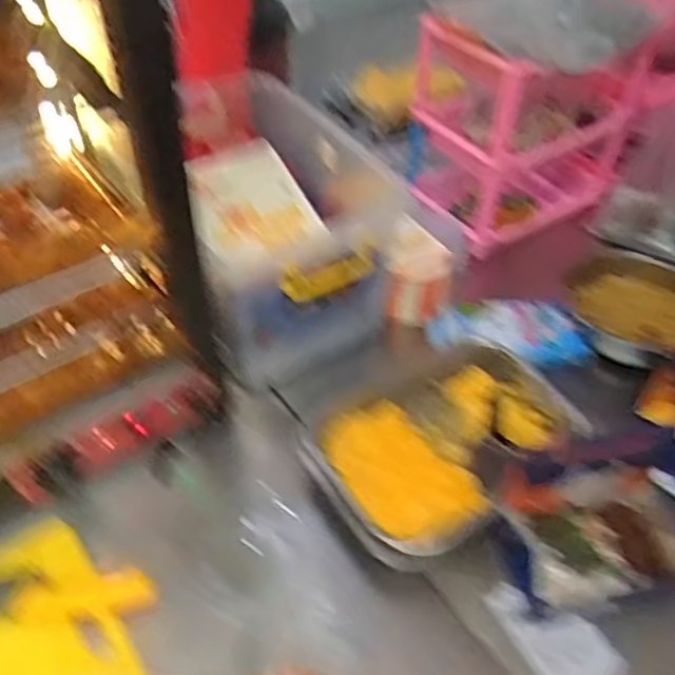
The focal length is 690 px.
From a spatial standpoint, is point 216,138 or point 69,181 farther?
point 216,138

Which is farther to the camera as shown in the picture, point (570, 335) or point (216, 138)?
point (216, 138)

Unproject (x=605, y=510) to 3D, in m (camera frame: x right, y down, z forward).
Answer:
(0.292, 0.189, 0.756)

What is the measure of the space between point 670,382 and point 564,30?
0.443 meters

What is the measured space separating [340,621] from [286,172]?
1.885ft

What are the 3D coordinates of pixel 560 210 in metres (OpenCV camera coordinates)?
(0.393, -0.224, 1.222)

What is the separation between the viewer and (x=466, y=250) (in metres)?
1.092

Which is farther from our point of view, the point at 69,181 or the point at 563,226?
the point at 563,226

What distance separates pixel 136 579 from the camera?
2.339ft

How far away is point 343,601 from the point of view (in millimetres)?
724

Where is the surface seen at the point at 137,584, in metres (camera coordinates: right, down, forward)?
(-0.204, 0.253, 0.710)

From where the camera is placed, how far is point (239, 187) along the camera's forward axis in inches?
35.67

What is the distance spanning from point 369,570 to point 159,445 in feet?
0.942

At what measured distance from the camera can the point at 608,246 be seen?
1144mm

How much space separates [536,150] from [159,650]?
917mm

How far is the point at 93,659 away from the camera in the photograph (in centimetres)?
66.4

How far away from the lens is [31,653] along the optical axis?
668mm

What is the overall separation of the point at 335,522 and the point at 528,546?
0.679 feet

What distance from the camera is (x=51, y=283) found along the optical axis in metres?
0.643

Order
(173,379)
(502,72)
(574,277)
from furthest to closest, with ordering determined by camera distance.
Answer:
(574,277)
(502,72)
(173,379)

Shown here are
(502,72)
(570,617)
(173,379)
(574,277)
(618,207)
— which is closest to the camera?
(570,617)

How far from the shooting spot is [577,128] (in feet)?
3.592

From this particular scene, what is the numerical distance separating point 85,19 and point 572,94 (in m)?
0.650
